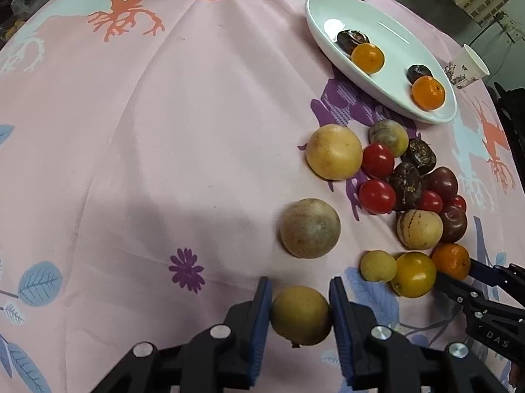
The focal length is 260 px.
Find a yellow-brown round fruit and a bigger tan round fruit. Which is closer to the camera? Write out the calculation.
Yellow-brown round fruit: at (333, 148), depth: about 18.5 cm
Bigger tan round fruit: at (310, 225), depth: about 16.1 cm
Comparison: 16.1 < 18.5
Closer to the camera: bigger tan round fruit
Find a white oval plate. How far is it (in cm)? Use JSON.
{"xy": [331, 12], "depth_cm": 28.3}
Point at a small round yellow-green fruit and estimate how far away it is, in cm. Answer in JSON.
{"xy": [300, 312], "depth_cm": 10.4}
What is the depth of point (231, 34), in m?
0.209
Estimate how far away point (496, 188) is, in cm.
34.5
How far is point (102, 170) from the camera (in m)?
0.134
